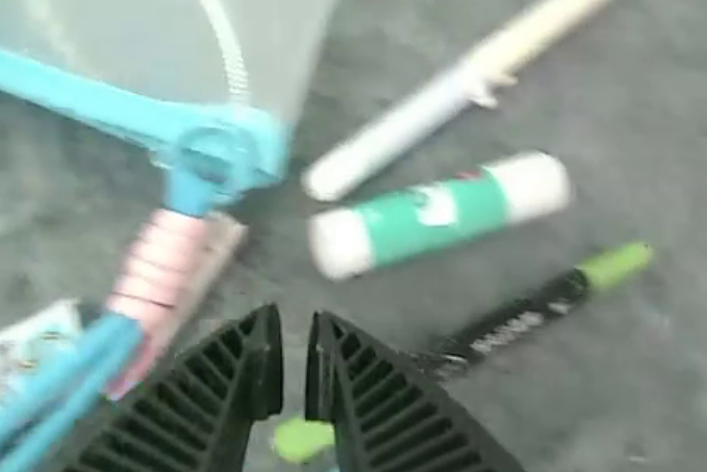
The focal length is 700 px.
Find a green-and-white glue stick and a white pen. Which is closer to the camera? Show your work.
Green-and-white glue stick: at (391, 228), depth ≈ 20.8 cm
White pen: at (495, 59), depth ≈ 23.7 cm
Comparison: 20.8 < 23.7
Answer: green-and-white glue stick
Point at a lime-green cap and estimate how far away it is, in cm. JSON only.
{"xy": [615, 265], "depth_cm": 23.3}
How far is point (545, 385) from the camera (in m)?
0.225
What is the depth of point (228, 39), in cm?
22.6
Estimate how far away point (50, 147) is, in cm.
21.1
